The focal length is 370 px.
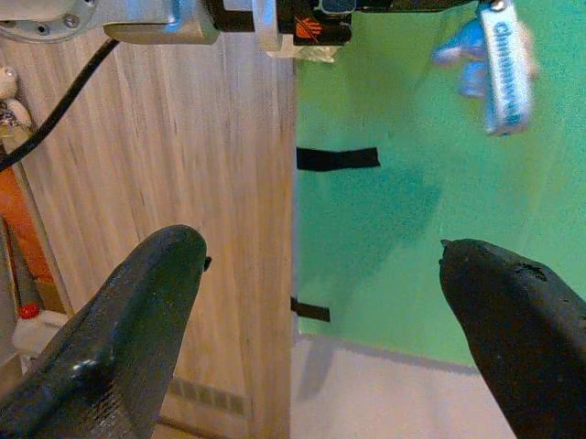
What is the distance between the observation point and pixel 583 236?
0.273 metres

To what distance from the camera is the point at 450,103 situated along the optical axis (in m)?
0.260

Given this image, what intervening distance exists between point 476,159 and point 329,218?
124mm

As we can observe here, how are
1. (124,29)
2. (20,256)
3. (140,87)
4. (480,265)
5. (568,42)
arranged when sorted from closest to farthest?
(480,265) → (124,29) → (568,42) → (140,87) → (20,256)

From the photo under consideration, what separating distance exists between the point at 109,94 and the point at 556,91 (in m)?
0.577

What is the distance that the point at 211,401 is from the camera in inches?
31.25

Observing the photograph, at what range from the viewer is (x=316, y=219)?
330 millimetres

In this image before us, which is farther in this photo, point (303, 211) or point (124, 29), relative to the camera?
point (303, 211)

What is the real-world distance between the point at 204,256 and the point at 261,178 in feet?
1.456

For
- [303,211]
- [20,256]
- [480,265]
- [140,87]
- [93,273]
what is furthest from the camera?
[20,256]

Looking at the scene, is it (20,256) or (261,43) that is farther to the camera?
(20,256)

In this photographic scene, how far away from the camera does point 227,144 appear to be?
54.0 cm

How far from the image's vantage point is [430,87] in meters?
0.258

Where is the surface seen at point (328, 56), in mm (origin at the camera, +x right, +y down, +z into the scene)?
(26, -115, 267)

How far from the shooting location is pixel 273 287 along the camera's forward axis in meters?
0.611

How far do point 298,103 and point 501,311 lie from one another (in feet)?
0.798

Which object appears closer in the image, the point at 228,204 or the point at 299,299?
the point at 299,299

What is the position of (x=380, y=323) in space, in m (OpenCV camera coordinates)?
(0.085, 0.105, 0.357)

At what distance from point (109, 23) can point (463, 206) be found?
26.1 cm

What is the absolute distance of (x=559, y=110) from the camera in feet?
0.806

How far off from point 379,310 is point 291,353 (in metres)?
0.119

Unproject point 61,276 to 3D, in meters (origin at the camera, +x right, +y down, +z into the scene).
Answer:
(-0.505, 0.135, 0.807)

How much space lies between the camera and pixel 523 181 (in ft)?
0.882
